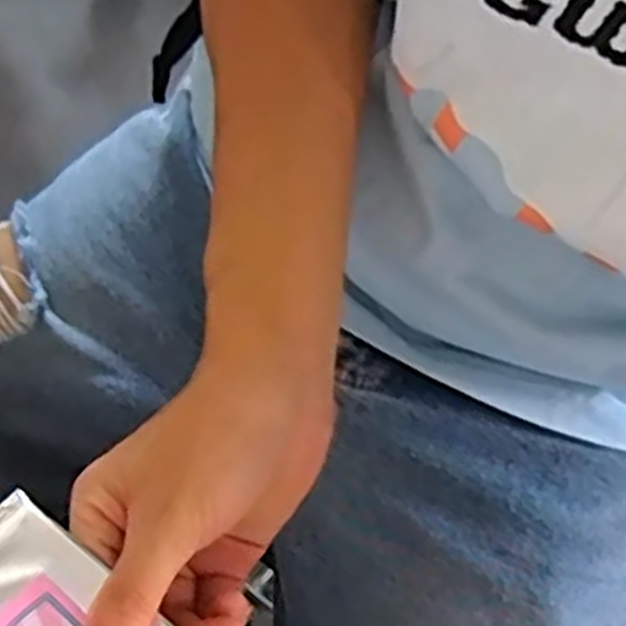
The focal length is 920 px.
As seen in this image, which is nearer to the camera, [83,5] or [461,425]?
[461,425]

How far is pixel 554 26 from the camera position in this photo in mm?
314

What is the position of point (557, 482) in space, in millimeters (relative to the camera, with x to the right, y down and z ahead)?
(109, 77, 423)

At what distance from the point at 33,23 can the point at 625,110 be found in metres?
1.251

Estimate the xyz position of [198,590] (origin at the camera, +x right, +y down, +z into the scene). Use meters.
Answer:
(-0.044, 0.107, 0.344)

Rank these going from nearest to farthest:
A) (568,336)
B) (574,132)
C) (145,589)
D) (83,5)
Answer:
1. (145,589)
2. (574,132)
3. (568,336)
4. (83,5)

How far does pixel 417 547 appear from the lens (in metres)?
0.421

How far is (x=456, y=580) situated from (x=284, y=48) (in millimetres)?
237

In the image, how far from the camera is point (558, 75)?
0.326 meters

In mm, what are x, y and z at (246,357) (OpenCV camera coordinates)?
(-24, 16, 331)

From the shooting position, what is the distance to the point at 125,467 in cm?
32.4

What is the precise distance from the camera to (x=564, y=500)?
42.2 cm

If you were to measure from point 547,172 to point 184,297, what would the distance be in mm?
192

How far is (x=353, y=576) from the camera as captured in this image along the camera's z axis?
1.441ft

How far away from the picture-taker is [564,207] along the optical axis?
340 mm

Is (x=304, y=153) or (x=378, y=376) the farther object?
(x=378, y=376)

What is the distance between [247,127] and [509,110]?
0.093m

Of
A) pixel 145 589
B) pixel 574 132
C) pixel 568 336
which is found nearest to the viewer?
pixel 145 589

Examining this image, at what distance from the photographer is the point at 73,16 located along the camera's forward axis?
1398 mm

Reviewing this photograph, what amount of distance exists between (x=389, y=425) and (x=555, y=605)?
0.355ft

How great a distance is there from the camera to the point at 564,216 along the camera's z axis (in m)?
0.340

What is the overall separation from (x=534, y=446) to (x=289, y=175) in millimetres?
170

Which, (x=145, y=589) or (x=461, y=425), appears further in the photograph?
(x=461, y=425)
